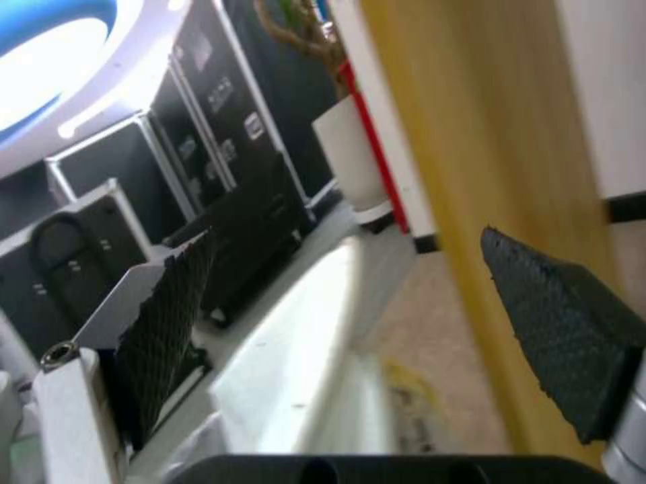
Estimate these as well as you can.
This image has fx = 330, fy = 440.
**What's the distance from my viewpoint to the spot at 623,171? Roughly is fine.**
72 cm.

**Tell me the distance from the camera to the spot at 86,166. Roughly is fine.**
276 cm.

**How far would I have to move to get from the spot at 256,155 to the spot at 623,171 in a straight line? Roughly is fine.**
203 cm.

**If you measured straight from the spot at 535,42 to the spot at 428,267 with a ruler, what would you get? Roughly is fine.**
79 cm.

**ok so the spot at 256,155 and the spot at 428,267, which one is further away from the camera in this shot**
The spot at 256,155.

